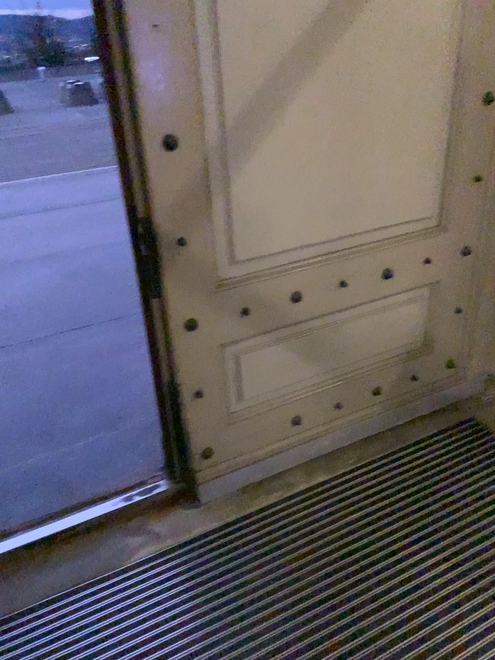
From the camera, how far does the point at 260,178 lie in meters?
1.57

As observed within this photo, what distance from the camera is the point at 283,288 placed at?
5.75 feet

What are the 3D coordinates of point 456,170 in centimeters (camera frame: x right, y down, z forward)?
(72, -52, 187)

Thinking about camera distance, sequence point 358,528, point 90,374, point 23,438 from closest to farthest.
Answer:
1. point 358,528
2. point 23,438
3. point 90,374

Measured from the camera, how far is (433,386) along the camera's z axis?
2.28m

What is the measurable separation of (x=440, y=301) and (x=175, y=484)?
47.7 inches

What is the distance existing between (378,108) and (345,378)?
95cm

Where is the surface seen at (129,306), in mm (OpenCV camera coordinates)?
(-722, -98, 3354)

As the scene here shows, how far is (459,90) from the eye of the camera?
1.74 meters

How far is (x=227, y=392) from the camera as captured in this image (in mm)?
1837

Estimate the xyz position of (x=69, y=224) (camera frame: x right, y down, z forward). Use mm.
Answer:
(-1588, -885, 4906)

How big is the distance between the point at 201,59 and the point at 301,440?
134cm

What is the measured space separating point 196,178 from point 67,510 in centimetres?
122

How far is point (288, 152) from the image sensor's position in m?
1.57

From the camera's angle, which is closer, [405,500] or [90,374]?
[405,500]

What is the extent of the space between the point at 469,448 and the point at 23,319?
2.54 metres

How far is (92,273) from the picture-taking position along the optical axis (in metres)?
3.86

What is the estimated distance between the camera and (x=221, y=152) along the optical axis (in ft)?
4.88

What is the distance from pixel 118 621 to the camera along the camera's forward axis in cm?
156

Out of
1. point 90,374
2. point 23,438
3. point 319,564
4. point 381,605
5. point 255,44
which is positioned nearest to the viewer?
point 255,44

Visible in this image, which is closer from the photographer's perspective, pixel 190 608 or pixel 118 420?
pixel 190 608

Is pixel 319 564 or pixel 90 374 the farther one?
pixel 90 374

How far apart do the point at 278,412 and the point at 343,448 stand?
346 mm
